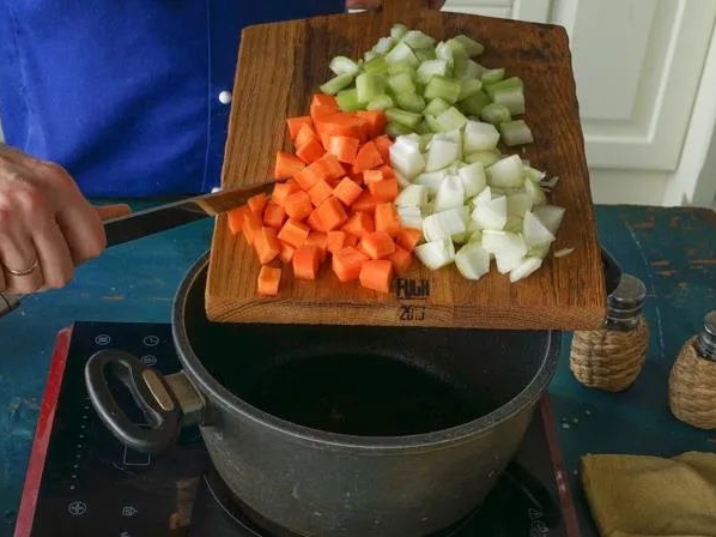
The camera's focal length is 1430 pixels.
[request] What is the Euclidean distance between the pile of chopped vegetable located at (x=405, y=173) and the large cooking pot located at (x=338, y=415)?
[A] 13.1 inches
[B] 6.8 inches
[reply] B
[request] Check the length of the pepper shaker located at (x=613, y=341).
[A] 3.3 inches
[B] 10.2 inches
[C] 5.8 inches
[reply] A
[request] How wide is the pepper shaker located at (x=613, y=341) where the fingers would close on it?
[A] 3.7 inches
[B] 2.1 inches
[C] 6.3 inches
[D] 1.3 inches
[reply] B
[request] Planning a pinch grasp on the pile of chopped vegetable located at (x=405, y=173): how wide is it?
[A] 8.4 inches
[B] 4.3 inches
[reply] A
